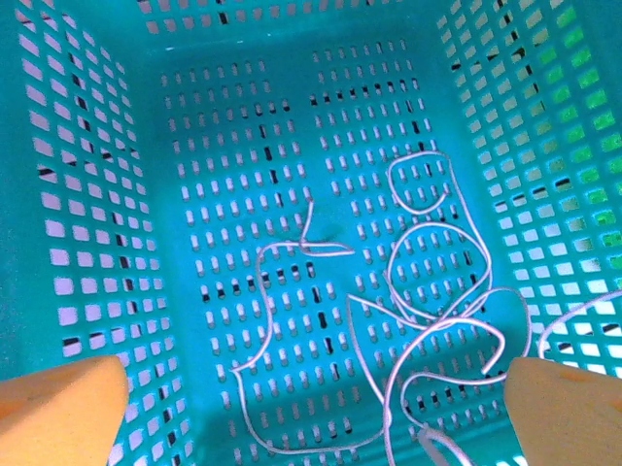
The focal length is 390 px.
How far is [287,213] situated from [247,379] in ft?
0.321

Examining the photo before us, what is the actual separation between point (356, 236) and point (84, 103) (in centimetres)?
15.7

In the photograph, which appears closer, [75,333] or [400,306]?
[75,333]

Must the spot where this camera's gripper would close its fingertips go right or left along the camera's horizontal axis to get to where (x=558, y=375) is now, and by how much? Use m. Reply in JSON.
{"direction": "right", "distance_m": 0.050}

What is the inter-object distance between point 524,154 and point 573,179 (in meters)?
0.032

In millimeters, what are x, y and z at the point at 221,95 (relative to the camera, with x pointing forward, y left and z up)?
(240, 55, 87)

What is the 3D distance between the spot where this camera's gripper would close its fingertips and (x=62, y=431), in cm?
5.3

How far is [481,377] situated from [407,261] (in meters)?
0.082

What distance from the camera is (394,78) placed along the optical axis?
25.5cm

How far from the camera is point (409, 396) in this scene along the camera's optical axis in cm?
22.3

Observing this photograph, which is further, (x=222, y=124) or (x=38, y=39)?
(x=222, y=124)

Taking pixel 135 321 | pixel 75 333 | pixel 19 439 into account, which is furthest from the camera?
pixel 135 321

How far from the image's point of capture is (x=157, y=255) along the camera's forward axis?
0.677 ft

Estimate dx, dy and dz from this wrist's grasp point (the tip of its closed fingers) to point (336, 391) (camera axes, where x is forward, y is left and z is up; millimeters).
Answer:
(125, -14, -55)

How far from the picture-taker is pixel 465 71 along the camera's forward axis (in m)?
0.235

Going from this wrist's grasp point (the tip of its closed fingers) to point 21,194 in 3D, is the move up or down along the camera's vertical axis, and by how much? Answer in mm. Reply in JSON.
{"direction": "up", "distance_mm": 47}

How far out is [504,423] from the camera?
22.5 cm

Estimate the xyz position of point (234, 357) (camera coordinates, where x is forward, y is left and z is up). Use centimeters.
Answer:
(21.5, 4.2, -6.9)

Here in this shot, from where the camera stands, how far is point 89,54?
187mm

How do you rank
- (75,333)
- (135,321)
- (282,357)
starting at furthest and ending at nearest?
(282,357) > (135,321) > (75,333)

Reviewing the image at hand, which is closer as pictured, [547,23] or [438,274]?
[547,23]

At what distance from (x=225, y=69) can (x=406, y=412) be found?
234 millimetres

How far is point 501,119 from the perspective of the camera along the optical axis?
21.8 centimetres

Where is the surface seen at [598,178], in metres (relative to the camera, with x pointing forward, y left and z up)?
(0.178, -0.135, 0.027)

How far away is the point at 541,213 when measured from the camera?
0.208 meters

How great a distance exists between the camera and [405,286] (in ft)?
0.764
